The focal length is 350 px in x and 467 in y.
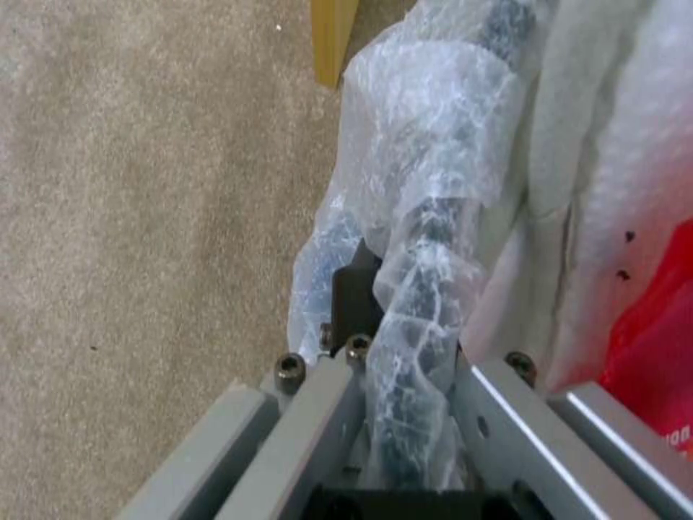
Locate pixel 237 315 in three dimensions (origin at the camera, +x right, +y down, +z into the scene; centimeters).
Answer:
(-10.1, 3.9, 33.3)

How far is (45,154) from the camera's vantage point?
1.166ft

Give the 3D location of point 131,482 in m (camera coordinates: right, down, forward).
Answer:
(-0.195, 0.152, 0.317)

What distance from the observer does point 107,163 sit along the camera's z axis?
13.98 inches

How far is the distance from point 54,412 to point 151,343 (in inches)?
3.96

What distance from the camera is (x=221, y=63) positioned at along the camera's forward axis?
1.235 ft

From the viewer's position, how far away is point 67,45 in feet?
1.23

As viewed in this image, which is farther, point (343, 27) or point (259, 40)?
point (259, 40)

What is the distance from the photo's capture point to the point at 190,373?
1.072ft

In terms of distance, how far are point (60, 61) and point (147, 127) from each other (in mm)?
115

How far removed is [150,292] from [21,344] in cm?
12.6

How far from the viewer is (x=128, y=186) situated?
1.154ft

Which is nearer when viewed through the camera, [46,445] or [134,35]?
[46,445]

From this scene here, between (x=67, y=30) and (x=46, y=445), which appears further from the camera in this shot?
(x=67, y=30)

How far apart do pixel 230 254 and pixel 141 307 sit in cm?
9.2

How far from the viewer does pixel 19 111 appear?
1.187 feet

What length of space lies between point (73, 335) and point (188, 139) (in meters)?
0.18

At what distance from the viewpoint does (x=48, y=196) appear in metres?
0.35

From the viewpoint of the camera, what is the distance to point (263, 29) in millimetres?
384

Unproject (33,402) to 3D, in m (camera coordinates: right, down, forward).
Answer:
(-0.291, 0.100, 0.325)

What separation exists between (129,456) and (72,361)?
0.09 metres
